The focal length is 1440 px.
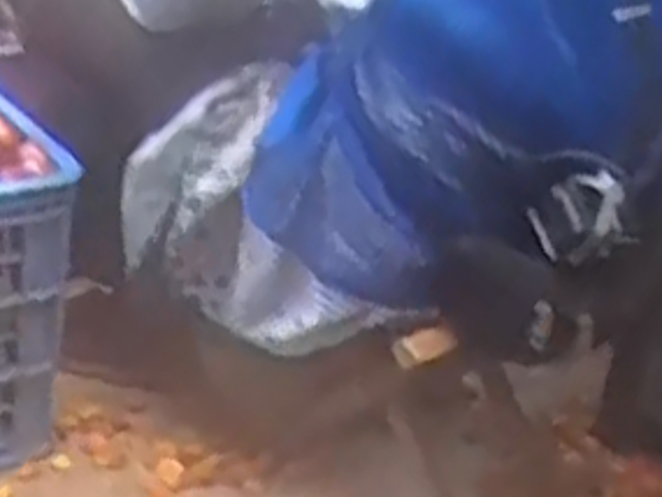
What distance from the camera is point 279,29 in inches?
47.77

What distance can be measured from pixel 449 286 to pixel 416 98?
181 mm

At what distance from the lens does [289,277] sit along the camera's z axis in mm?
1273

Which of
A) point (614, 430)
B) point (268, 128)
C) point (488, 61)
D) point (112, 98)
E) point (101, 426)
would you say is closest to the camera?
point (488, 61)

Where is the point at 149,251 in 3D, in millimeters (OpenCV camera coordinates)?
(-171, 3, 1350)

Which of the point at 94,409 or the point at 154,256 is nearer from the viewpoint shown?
the point at 154,256

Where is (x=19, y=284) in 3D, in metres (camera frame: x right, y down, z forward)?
(-0.289, 0.033, 1.326)

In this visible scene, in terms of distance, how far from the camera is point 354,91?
1184mm

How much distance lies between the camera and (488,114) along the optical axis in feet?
3.752

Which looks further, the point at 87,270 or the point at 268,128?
the point at 87,270

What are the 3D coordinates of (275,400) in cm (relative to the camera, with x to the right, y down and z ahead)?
(-5.9, 16.2, 152.5)

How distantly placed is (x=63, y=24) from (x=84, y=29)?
24mm

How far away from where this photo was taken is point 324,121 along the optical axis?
3.969 feet

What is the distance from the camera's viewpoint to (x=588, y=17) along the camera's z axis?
1.094 m

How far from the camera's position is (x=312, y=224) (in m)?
1.251

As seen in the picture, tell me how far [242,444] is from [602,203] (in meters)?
0.583

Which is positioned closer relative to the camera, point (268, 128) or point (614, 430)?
point (268, 128)

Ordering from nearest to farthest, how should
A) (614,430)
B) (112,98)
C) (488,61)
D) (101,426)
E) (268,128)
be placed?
(488,61) < (268,128) < (112,98) < (101,426) < (614,430)

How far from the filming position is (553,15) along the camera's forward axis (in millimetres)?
1093

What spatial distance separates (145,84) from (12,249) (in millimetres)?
196

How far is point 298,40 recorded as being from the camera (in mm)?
1203

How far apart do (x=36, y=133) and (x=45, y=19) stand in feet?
0.353

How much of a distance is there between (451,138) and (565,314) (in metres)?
0.191
